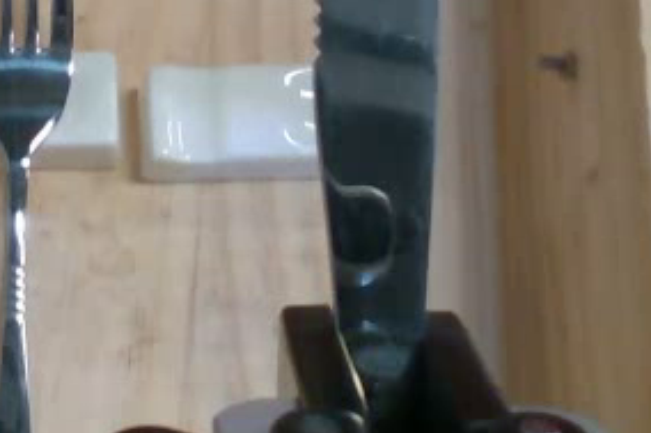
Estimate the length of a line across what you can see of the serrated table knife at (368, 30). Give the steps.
Real span ≈ 1.3 cm
Opposite edges: (320, 29), (437, 32)
Span in the image = √((437 - 320)² + (32 - 29)²) = 117 px
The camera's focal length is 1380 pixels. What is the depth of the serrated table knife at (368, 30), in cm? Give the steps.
Distance = focal length · real span / span in the image = 1380 · 1.3 / 117 = 15.3 cm
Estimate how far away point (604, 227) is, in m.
0.369
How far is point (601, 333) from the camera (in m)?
0.363
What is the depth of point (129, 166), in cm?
42.8
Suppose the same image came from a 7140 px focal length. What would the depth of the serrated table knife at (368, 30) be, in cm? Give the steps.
Distance = focal length · real span / span in the image = 7140 · 1.3 / 117 = 79.3 cm
